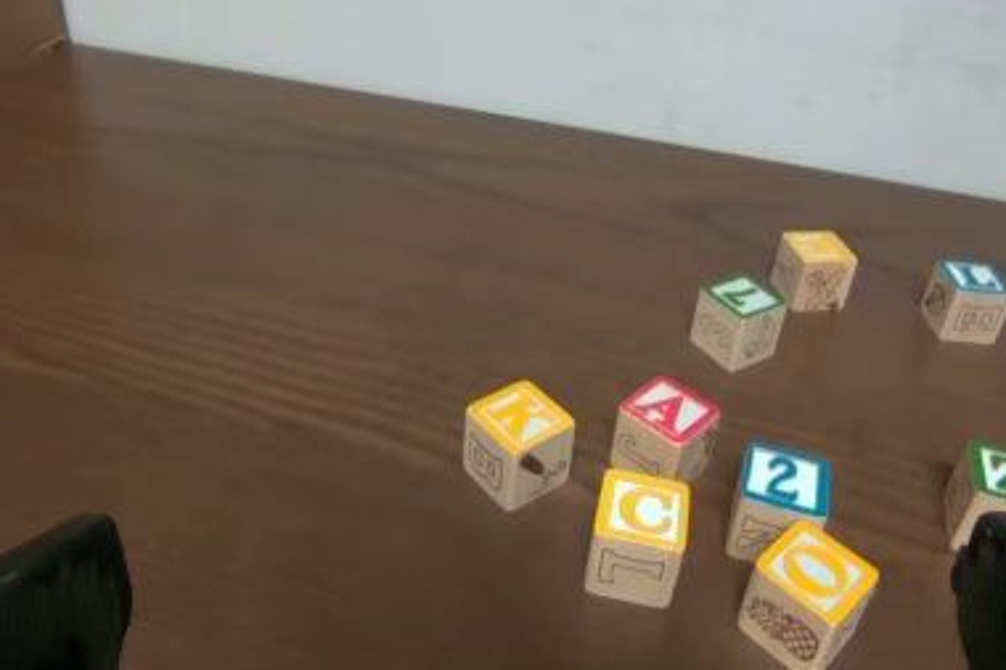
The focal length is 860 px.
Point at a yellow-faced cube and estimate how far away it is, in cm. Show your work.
Pixel: (814, 271)
Edges: (774, 271), (856, 271)
Span in pixels = 856 - 774 = 82 px
True span ~ 4.0 cm
Depth = focal length * true span / span in pixels = 860 * 4.0 / 82 = 42.0 cm
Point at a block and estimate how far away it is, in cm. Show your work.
Pixel: (814, 578)
Edges: (768, 649), (841, 545)
Span in pixels = sqrt((841 - 768)**2 + (649 - 545)**2) = 127 px
True span ~ 4.0 cm
Depth = focal length * true span / span in pixels = 860 * 4.0 / 127 = 27.1 cm
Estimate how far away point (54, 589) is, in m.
0.085
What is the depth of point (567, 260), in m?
0.471
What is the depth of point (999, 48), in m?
0.539
